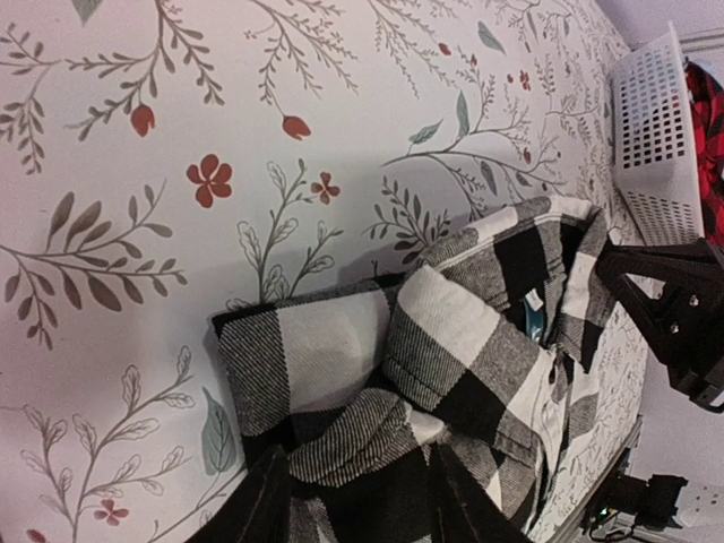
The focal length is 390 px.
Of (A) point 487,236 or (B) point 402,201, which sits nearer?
(A) point 487,236

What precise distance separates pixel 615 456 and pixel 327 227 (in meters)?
0.65

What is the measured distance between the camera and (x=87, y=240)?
0.10m

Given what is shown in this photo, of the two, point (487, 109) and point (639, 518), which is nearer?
point (487, 109)

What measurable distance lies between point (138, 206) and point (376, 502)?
0.12 metres

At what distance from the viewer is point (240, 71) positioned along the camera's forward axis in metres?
0.12

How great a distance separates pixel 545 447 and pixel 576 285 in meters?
0.09

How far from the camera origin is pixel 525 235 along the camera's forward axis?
6.45 inches

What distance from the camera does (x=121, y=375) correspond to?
10.4 centimetres

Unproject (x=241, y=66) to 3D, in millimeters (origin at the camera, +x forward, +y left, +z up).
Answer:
(124, 43, 73)

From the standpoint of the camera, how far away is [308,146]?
0.14m

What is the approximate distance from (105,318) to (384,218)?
11.6 cm

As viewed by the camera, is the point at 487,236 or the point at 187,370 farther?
the point at 487,236

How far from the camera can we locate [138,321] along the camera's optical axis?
10.8cm

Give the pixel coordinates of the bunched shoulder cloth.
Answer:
(453, 339)

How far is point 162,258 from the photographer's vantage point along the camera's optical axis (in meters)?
0.11

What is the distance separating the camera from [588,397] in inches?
9.32

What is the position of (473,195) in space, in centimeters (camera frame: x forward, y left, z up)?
(20.4, -6.3, 3.9)

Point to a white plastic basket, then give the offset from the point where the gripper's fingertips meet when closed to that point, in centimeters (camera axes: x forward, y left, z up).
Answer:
(655, 137), offset (21.7, -31.6, 18.9)
